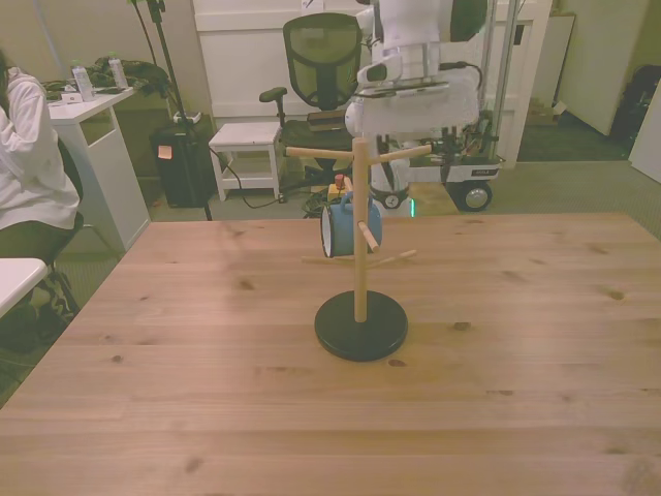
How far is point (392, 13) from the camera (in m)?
0.588
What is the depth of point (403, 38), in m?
0.595
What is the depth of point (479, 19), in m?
0.651
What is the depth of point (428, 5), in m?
0.577
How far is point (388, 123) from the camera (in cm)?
65.9
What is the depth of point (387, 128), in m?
0.663
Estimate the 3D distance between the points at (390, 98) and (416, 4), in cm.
13.2
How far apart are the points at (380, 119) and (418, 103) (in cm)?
6.4
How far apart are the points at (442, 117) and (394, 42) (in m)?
0.137
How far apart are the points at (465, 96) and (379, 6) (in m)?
0.196
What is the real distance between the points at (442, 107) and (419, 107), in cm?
3.6
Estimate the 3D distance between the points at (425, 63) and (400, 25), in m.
0.065
